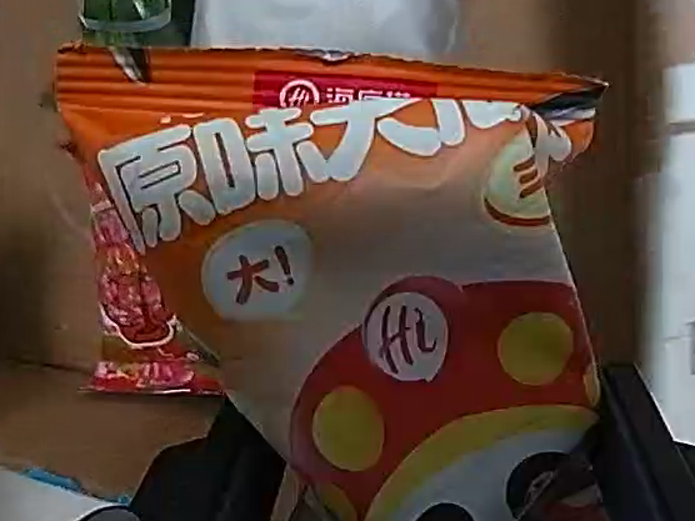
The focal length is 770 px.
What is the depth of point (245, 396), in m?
0.092
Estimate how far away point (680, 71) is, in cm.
26.4
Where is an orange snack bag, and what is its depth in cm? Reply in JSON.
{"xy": [341, 226], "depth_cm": 9.4}
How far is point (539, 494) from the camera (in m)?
0.100
